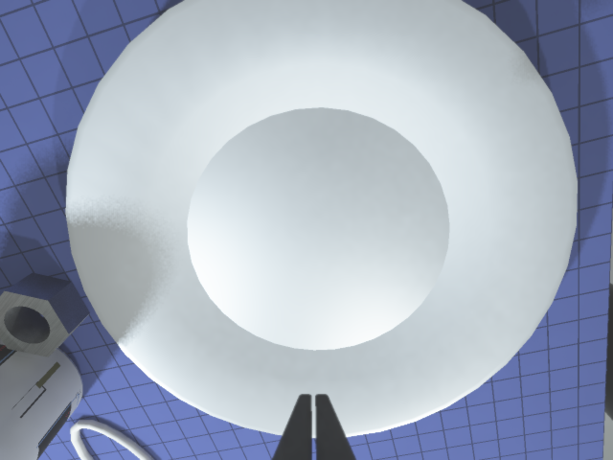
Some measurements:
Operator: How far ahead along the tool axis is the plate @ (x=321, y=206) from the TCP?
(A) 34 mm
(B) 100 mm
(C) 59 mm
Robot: (B)
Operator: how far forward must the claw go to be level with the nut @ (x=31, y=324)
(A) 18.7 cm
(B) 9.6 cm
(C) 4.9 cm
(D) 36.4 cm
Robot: (B)
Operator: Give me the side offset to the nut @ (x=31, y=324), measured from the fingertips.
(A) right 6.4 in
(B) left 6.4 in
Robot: (B)
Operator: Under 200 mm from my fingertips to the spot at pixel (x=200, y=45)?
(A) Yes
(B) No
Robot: (A)
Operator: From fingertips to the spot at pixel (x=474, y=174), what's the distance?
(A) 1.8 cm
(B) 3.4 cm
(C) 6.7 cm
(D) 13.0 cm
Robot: (D)
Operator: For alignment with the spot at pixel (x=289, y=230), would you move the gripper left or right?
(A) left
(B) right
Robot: (A)
